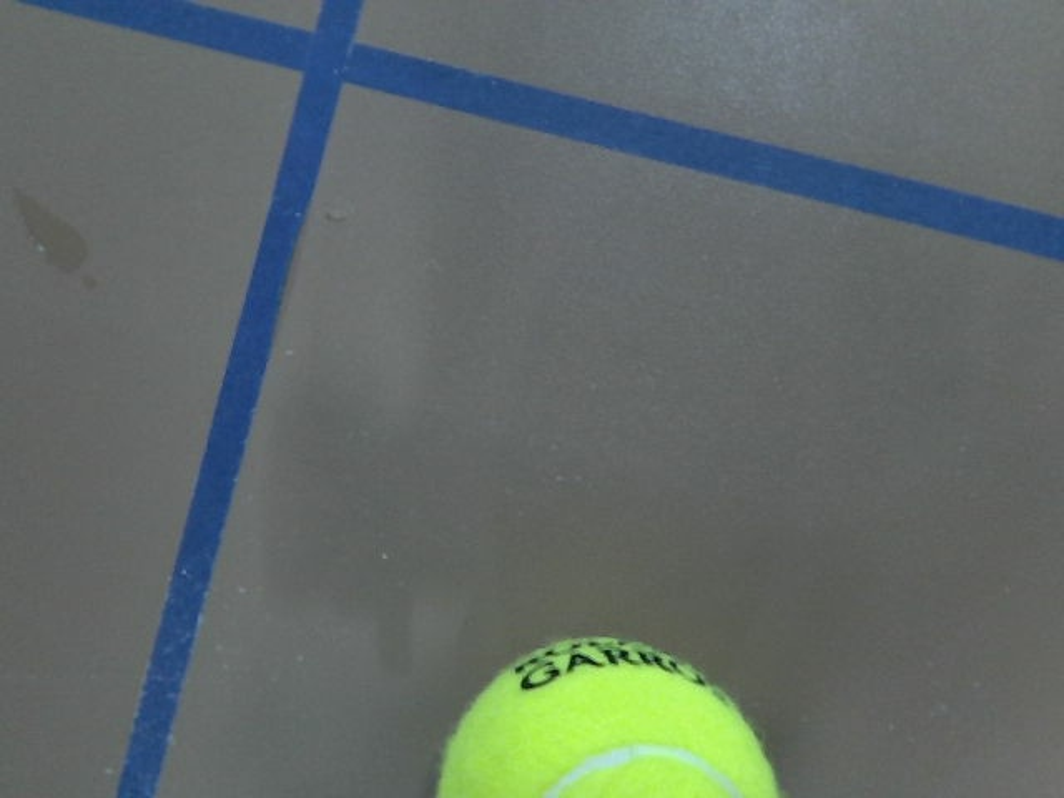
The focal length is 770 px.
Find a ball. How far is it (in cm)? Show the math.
Location: (592, 715)
Edges: (464, 717), (742, 717)
Size in the image = 742 - 464 = 278 px
Physical size ≈ 5.6 cm
Depth = focal length × physical size / size in the image = 770 × 5.6 / 278 = 15.5 cm
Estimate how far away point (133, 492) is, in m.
0.197
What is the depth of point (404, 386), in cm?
19.3
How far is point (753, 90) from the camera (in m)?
0.186
